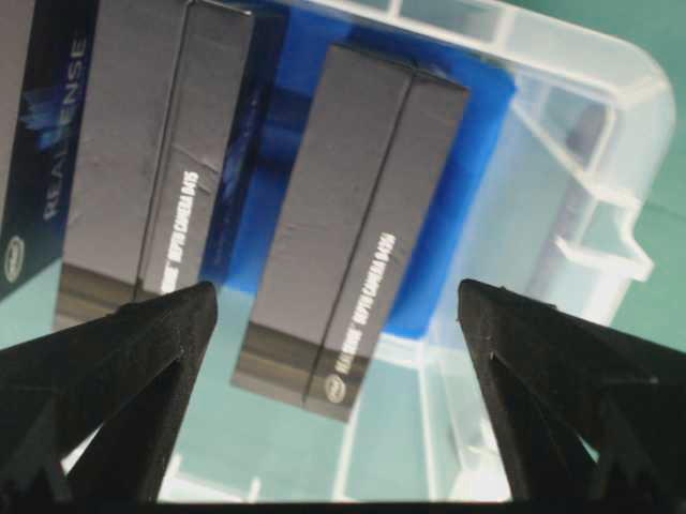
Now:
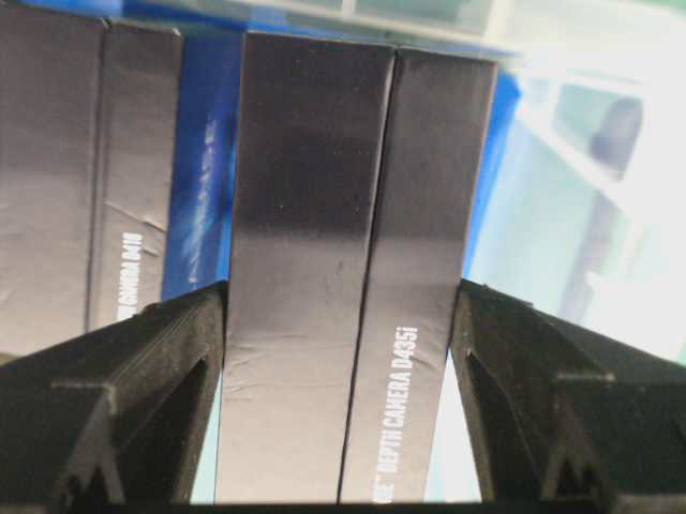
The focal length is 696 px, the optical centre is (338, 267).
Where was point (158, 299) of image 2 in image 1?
[205, 229]
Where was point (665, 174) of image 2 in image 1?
[618, 163]
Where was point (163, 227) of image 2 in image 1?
[217, 170]
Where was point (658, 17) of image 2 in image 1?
[623, 45]
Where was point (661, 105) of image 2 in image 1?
[621, 111]
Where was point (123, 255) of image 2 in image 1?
[182, 189]
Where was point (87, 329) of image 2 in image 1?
[143, 249]
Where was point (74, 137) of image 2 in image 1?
[153, 89]
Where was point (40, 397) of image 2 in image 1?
on the gripper
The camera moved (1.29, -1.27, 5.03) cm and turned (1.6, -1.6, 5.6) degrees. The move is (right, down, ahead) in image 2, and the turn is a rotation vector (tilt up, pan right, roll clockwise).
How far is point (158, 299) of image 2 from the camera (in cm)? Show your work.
In image 1: (205, 229)
Lens distortion: small
Corrected for the turn = (205, 229) rotated by (-1.6, 1.6, -5.6) degrees = (223, 261)
Shift in x = 223 - 158 = 65 px
Pixels from centre = 223 - 338 = -115 px
Depth = (focal length * move right - pixels from centre * move ahead) / shift = (696 * 1.29 - (-115) * 5.03) / 65 = (897.84 - (-578.45)) / 65 = 1476.29 / 65 = 22.7 cm
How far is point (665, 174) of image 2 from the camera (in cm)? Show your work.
In image 1: (618, 163)
Lens distortion: small
Corrected for the turn = (618, 163) rotated by (-1.6, 1.6, -5.6) degrees = (629, 154)
Shift in x = 629 - 665 = -36 px
Pixels from centre = 629 - 338 = 291 px
Depth = (focal length * move right - pixels from centre * move ahead) / shift = (696 * 1.29 - 291 * 5.03) / (-36) = (897.84 - 1463.73) / (-36) = -565.89 / (-36) = 15.7 cm
